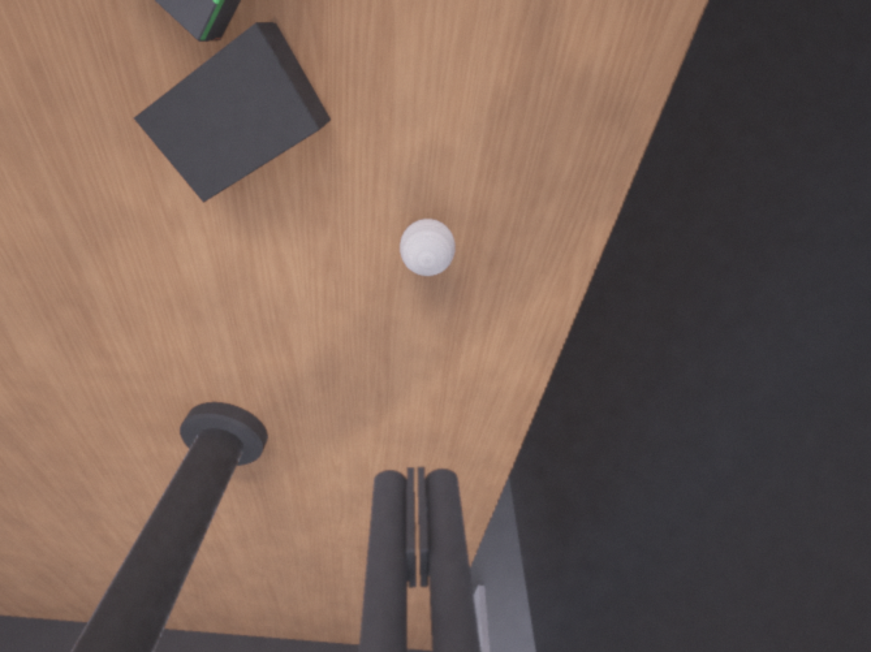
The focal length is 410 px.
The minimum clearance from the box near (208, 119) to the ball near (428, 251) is 8.1 centimeters.
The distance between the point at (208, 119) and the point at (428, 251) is 15.1 centimeters.
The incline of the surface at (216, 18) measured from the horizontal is 89 deg.
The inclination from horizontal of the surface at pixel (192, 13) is 0 deg.
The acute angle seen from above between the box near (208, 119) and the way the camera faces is 63 deg.
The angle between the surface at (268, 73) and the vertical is 90 deg.
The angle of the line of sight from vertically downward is 35 deg.
